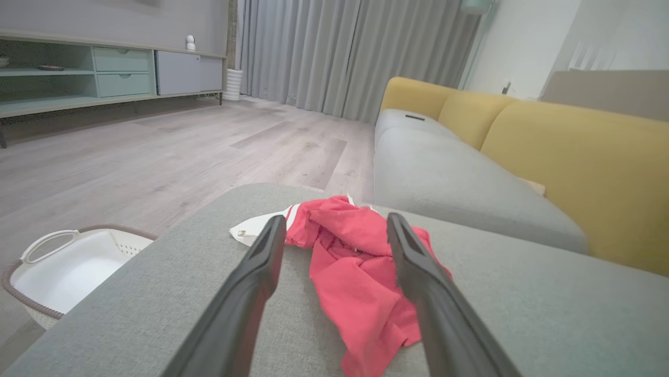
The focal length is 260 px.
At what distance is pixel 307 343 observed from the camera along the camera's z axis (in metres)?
0.223

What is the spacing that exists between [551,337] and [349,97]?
376.3cm

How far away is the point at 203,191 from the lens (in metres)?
1.134

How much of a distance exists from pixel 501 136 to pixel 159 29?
9.334 feet

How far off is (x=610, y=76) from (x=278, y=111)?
2.927 metres

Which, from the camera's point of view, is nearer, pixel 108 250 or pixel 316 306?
pixel 316 306

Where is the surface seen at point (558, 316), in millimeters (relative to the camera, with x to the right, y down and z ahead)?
(271, 141, 296)

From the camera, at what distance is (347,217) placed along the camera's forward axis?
0.931 ft

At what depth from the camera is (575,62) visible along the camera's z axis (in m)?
1.481

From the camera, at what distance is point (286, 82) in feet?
12.157

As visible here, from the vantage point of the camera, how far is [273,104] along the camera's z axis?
11.589 ft

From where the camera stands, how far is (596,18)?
4.635 ft

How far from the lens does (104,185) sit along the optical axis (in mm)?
1025

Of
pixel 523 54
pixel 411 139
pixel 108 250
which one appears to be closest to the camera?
pixel 108 250

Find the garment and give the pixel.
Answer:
(361, 267)

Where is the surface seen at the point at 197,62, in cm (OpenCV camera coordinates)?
(-123.2, -124.0, 225.0)

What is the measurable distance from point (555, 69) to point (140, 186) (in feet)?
7.959

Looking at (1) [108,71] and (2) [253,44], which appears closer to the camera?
(1) [108,71]
